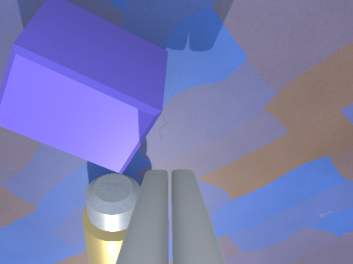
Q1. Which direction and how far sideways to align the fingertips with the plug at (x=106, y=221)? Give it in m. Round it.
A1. Left by 0.02 m

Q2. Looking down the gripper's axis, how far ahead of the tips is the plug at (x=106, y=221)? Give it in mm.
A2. 7 mm

